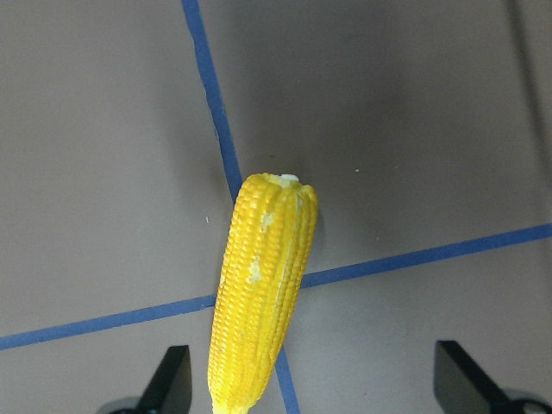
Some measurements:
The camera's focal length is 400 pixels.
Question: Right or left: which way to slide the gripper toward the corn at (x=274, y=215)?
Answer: Left

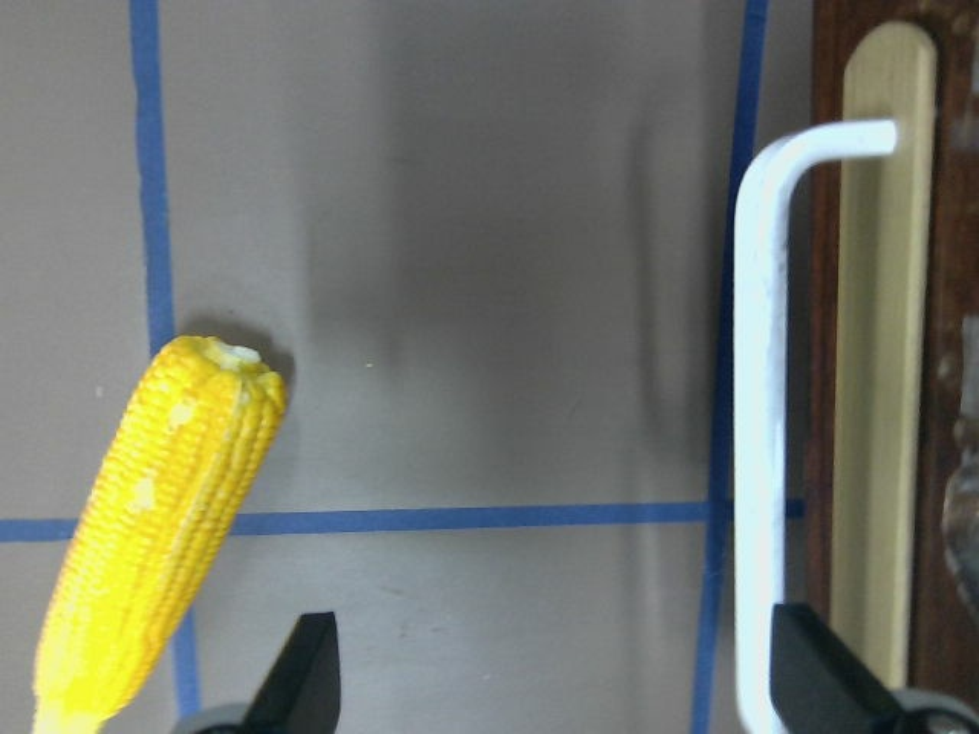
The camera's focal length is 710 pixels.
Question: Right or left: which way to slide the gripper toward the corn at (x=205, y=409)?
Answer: Left

